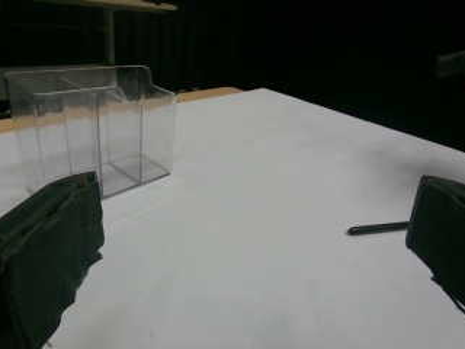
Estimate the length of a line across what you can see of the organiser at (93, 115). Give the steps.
Real size ~ 13.2 cm
Edge pixels: (16, 136), (173, 128)
Size in the image = sqrt((173 - 16)**2 + (136 - 128)**2) = 157 px
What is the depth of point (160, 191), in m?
0.312
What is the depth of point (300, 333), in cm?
19.3
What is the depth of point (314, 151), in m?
0.452
